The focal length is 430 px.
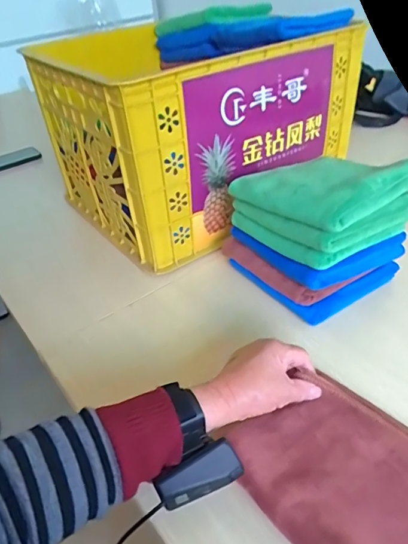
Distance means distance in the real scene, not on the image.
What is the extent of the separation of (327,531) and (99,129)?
1.831 ft

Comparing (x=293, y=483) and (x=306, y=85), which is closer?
(x=293, y=483)

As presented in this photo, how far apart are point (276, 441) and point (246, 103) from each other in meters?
0.46

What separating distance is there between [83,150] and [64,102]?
0.257 feet

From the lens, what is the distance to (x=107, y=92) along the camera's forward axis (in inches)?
21.04

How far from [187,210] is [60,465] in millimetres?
419

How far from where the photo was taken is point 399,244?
57.0 cm

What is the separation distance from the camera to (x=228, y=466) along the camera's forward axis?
350 millimetres

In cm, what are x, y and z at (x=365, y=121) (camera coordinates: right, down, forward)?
(45.1, -42.1, 118.6)

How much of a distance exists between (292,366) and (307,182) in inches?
8.39

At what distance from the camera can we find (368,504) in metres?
0.35

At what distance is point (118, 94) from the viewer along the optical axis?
52.2cm

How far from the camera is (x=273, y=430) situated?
0.41 metres

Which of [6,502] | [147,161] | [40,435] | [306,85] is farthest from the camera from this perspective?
[306,85]

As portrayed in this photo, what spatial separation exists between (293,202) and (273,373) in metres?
0.20

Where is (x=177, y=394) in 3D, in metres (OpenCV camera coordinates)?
(-0.023, 0.108, 0.376)

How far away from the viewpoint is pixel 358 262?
21.30 inches

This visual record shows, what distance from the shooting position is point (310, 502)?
35.2cm

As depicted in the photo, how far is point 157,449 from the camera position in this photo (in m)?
0.35

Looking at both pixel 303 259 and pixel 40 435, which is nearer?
pixel 40 435

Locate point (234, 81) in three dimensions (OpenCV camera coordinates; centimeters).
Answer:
(4.2, -26.4, 59.0)

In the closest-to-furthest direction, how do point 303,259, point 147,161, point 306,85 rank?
point 303,259, point 147,161, point 306,85

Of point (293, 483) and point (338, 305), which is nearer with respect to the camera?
point (293, 483)
